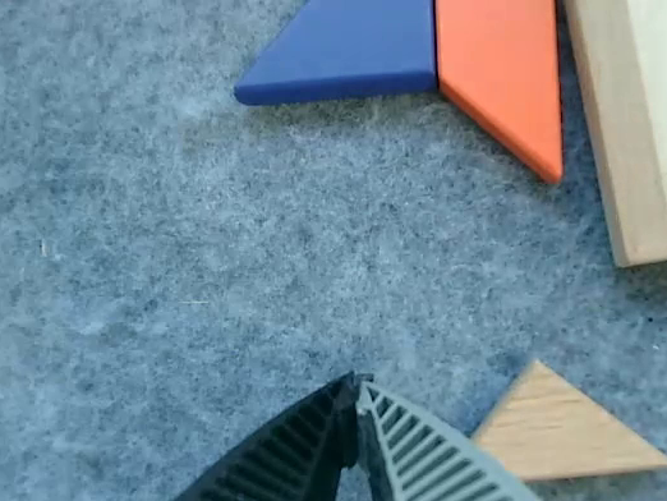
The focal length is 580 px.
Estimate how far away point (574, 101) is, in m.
0.124
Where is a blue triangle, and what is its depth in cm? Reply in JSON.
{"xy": [344, 47], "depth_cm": 12.6}
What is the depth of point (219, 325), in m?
0.133
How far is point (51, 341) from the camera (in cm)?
13.8
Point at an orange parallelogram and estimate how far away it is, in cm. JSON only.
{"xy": [497, 45], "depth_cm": 12.0}
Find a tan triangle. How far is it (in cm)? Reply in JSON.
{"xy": [548, 431], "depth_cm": 11.6}
